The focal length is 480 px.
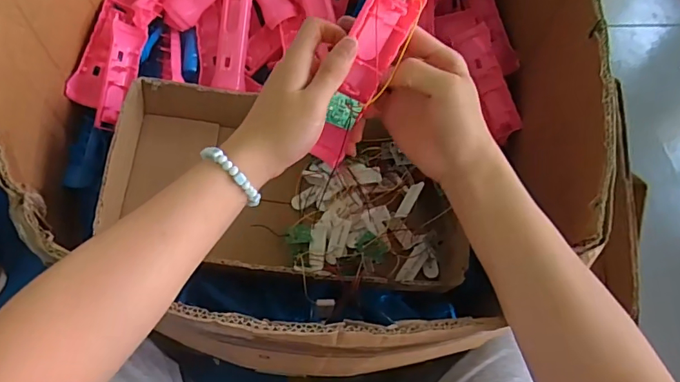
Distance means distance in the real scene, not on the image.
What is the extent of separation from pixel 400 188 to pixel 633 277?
423 mm

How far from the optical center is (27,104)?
0.52 metres

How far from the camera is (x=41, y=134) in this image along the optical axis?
21.78 inches

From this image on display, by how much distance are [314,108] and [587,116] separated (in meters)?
0.29

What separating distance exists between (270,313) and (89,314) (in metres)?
0.31

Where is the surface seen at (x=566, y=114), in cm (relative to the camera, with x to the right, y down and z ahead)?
(25.2, -8.5, 54.2)

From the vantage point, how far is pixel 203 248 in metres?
0.34

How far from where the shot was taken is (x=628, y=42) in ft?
6.67

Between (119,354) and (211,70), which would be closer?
(119,354)

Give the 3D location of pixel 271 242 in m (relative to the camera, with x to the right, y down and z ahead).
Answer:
(-0.084, 0.063, 0.580)

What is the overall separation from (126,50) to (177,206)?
429mm

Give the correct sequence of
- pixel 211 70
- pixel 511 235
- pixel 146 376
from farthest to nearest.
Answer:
pixel 211 70 → pixel 146 376 → pixel 511 235

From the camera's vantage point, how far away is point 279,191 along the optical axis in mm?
618

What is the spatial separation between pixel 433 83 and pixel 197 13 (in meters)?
0.47

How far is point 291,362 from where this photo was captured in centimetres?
55.6

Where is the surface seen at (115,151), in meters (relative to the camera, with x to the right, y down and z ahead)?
(-0.252, -0.045, 0.520)

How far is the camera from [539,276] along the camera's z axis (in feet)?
1.13

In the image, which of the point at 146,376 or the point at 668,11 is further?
the point at 668,11

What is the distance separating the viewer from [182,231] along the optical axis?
0.32 meters

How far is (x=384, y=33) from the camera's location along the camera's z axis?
378 millimetres

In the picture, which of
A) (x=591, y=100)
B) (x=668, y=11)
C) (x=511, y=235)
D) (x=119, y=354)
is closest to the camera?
(x=119, y=354)

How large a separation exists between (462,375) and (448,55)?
0.39m

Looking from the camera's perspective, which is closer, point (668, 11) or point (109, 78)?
point (109, 78)
